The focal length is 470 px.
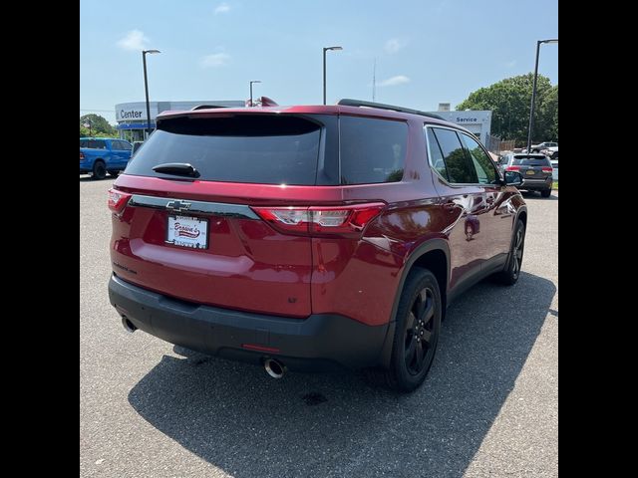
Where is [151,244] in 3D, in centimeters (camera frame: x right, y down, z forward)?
(-97, 3, 270)

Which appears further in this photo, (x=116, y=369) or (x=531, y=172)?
(x=531, y=172)

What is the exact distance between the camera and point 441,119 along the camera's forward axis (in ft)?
12.5

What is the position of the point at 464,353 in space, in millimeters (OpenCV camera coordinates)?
(1140, 897, 3680)

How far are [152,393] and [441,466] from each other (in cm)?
183

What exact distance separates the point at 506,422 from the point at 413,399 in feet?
1.83

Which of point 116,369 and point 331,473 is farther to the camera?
point 116,369

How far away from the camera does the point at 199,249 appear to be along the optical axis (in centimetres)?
248

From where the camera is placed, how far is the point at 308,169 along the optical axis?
2.32 meters

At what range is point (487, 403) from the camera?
2939 mm

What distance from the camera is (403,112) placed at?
10.7 feet

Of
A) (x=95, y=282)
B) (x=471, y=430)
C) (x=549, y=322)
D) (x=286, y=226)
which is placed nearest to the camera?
(x=286, y=226)

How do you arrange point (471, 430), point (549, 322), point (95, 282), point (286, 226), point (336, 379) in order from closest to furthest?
point (286, 226), point (471, 430), point (336, 379), point (549, 322), point (95, 282)

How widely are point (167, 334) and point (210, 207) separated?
0.78 m

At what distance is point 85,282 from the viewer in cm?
543

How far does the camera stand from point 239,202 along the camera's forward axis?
2340mm

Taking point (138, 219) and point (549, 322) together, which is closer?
point (138, 219)

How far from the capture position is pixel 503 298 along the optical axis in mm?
5066

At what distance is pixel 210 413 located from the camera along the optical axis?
281cm

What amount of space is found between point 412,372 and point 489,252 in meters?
1.90

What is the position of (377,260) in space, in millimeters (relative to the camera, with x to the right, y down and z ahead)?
(307, 113, 2465)

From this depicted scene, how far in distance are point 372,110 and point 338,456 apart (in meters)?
1.98

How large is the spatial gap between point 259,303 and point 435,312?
55.6 inches
